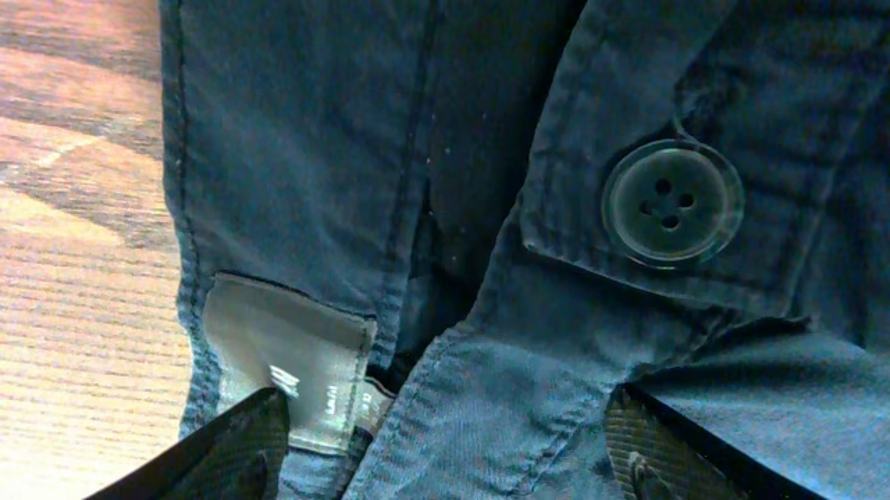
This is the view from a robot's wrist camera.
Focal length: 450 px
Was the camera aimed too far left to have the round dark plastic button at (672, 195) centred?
Yes.
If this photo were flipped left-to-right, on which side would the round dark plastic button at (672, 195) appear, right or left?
Left.
